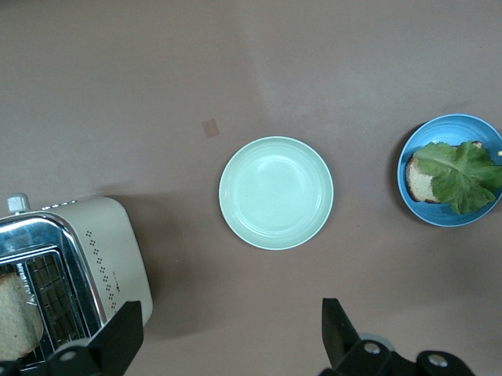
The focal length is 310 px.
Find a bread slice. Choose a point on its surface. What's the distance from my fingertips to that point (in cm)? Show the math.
Where the fingertips would meet: pixel (234, 305), depth ≈ 16.4 cm
Bread slice: pixel (21, 327), depth ≈ 37.9 cm
Forward = object depth − fingertip depth = 37.9 − 16.4 = 21.5 cm
Right of the fingertips ≈ -28.1 cm
Down from the fingertips ≈ 10.9 cm
Total distance = √(forward² + right² + down²) = √(21.5² + (-28.1)² + 10.9²) = 37.0 cm
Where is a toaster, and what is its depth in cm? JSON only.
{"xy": [72, 251], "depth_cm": 37.5}
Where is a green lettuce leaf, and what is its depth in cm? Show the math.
Pixel: (466, 178)
Opposite edges: (446, 143), (483, 206)
Size in the image = √((483 − 446)² + (206 − 143)²) = 73 px
True size ≈ 12.9 cm
Depth = focal length × true size / size in the image = 310 × 12.9 / 73 = 54.8 cm
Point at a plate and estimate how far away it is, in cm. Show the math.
Pixel: (276, 183)
Opposite edges: (236, 153), (316, 233)
Size in the image = √((316 − 236)² + (233 − 153)²) = 113 px
True size ≈ 20.0 cm
Depth = focal length × true size / size in the image = 310 × 20.0 / 113 = 54.9 cm
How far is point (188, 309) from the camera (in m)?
0.572
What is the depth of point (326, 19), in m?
0.523
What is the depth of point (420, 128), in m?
0.517
